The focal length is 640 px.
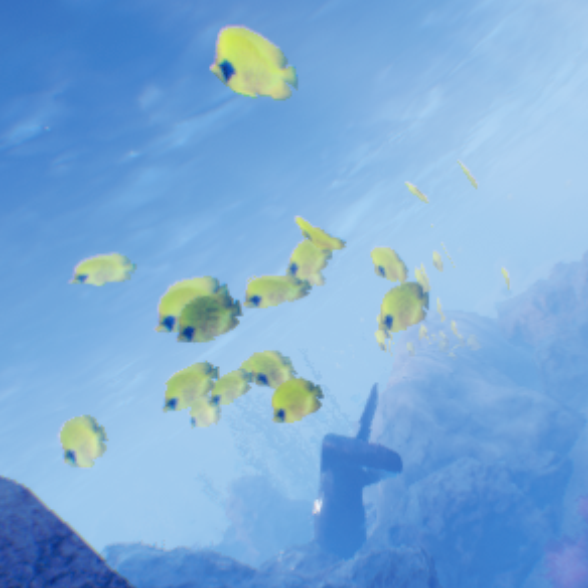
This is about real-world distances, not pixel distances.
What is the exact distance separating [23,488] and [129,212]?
622 inches

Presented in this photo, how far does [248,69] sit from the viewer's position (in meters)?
4.78

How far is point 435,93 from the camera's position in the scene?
28.7 metres

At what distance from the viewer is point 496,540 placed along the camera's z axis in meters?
15.6

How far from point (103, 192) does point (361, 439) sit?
988 cm

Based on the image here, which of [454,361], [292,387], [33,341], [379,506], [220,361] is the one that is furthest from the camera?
[220,361]

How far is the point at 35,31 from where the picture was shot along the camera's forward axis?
1223 cm

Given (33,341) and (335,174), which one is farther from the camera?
(335,174)

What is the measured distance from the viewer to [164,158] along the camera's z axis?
61.3ft

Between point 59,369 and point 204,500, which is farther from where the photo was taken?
point 204,500

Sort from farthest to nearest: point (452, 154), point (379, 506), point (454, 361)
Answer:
point (452, 154) → point (454, 361) → point (379, 506)

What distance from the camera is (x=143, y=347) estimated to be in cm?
3407

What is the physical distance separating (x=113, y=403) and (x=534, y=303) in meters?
28.0

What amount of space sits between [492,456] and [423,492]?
3032 mm

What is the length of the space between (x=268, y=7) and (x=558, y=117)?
47921mm

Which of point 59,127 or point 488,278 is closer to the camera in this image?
point 59,127

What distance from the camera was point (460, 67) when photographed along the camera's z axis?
27722 millimetres

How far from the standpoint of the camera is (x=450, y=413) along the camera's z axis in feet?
62.5

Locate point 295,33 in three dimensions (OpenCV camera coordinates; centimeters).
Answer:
(19, -647, 1736)

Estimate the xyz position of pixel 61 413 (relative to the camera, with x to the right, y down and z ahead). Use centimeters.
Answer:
(-1177, 645, 3499)

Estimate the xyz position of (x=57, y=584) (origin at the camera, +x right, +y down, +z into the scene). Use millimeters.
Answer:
(-1625, 2059, 4580)

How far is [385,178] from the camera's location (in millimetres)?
35728

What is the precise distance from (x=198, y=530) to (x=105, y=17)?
186 ft
